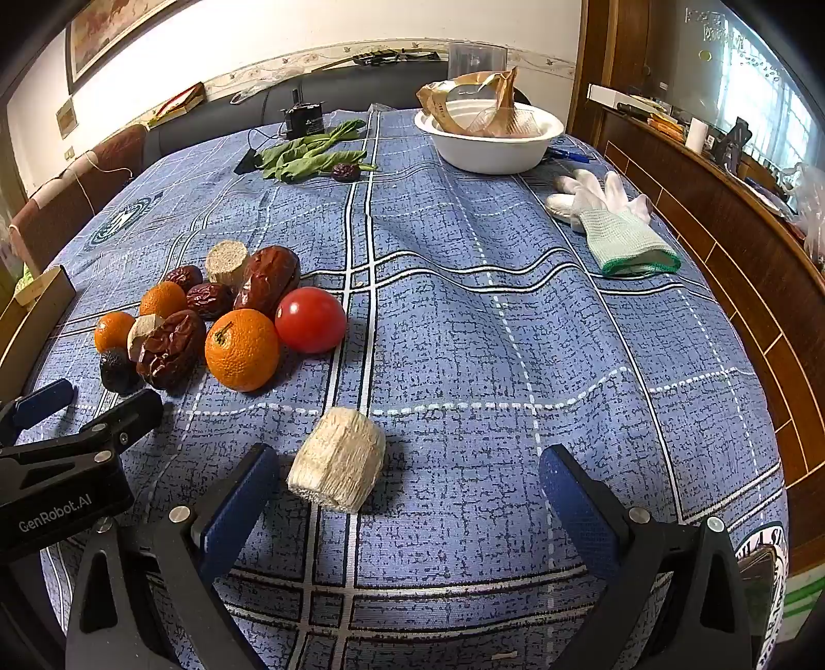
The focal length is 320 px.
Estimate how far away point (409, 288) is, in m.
0.153
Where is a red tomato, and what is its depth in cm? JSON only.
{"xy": [310, 322], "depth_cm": 12.1}
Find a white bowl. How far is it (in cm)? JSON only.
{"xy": [474, 154], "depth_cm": 23.2}
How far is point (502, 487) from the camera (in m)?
0.103
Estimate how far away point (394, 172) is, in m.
0.261
